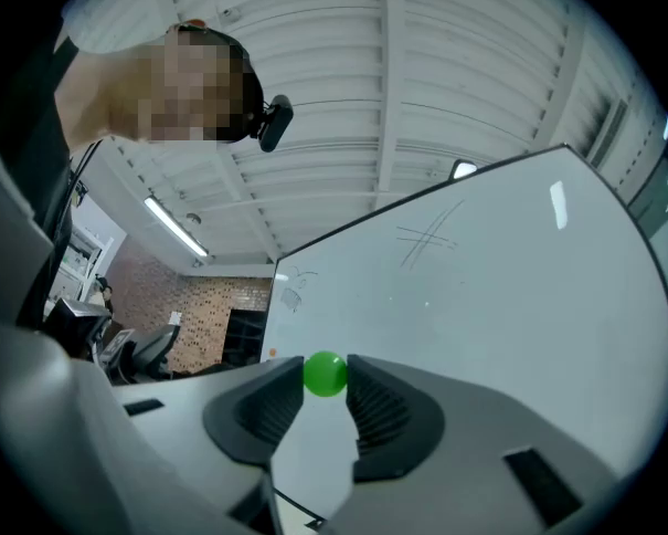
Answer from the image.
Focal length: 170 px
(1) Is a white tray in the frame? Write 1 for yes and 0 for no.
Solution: 0
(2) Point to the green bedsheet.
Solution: not in this picture
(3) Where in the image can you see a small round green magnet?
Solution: column 326, row 374
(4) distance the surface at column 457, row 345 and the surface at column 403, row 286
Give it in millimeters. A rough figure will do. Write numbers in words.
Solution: one hundred sixty-five millimetres
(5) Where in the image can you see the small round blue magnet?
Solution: not visible
